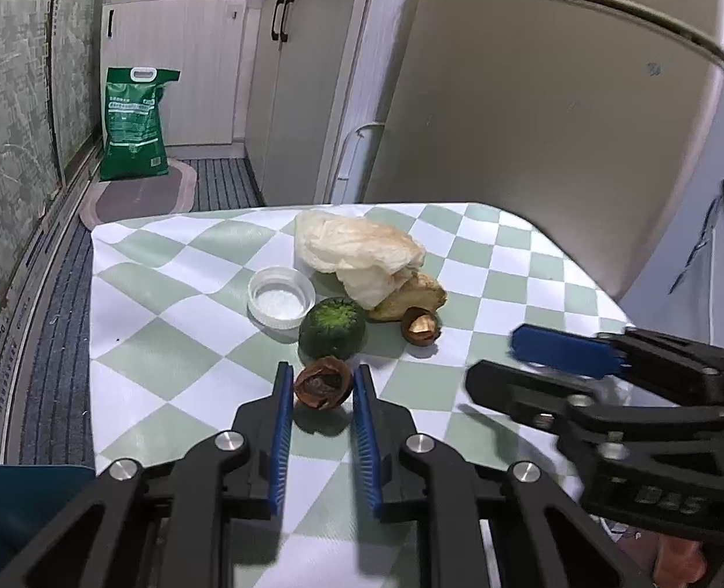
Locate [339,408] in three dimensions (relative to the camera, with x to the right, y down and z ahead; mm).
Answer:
(-7, 41, 124)

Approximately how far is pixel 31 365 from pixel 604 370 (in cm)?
81.4

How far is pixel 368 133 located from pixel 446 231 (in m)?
0.361

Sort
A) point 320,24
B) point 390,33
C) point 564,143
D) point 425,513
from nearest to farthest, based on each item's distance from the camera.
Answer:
point 425,513 < point 564,143 < point 390,33 < point 320,24

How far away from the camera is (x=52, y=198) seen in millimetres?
632

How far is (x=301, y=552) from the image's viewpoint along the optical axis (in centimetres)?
7.6

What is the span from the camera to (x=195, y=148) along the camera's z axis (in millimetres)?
1205

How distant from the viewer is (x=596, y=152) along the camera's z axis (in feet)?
0.710

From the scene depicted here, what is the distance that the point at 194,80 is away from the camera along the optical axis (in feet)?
3.340

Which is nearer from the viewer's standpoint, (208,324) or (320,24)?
(208,324)

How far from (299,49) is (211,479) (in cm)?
78.7

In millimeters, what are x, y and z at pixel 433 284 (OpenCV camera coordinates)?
(35, -5, 174)

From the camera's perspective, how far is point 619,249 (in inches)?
8.53

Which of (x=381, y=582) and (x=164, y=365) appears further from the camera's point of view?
(x=164, y=365)

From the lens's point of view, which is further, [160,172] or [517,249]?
[160,172]

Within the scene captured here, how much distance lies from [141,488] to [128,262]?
104mm

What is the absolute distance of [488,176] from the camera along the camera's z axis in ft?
1.087

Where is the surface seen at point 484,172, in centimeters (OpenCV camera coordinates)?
(12.8, -12.3, 33.7)

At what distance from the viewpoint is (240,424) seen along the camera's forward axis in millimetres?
87

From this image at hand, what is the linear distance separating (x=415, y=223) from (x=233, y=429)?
7.33 inches

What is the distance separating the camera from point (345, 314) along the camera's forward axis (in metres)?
0.144

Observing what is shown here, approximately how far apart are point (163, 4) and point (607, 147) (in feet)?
4.380

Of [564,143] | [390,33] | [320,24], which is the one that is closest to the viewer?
[564,143]
